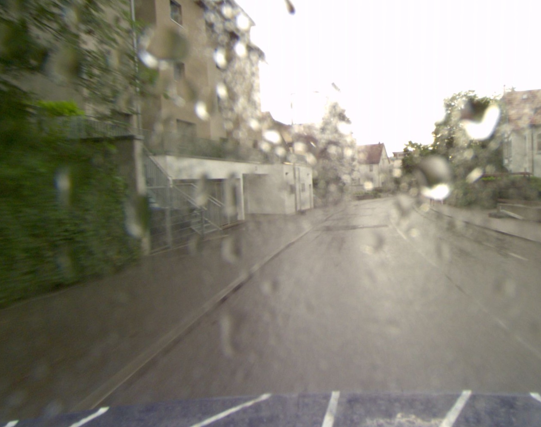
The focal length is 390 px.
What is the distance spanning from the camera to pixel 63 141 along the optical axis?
29.9ft

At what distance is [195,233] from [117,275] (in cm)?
454

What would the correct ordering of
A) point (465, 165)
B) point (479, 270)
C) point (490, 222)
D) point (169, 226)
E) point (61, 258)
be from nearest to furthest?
point (61, 258)
point (479, 270)
point (169, 226)
point (490, 222)
point (465, 165)

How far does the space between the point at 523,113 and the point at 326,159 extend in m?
26.2

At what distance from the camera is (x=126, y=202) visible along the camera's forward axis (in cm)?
921

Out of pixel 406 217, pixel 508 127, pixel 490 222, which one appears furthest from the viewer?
pixel 508 127

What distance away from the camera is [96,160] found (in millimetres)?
9529

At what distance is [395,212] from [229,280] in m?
22.0

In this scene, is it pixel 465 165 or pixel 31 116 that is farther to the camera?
pixel 465 165

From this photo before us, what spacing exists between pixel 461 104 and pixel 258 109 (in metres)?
38.9

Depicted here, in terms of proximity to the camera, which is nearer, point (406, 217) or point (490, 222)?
point (490, 222)

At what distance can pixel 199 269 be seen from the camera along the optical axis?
8.76m

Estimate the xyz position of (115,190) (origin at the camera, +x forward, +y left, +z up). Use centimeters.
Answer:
(827, 293, 47)

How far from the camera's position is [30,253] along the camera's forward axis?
6.19 meters

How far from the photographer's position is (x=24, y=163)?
7481 millimetres

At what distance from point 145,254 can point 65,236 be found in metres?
2.99

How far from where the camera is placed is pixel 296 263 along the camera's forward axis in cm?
948

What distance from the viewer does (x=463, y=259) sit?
8.59 metres

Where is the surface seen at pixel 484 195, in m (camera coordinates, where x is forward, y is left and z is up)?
(25.26, -15.30, 1.27)

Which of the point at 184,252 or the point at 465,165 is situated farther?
the point at 465,165

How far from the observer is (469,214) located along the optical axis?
71.1 ft

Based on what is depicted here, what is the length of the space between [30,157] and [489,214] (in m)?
21.3

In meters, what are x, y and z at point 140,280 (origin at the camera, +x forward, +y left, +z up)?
(9.15, 2.70, -1.44)
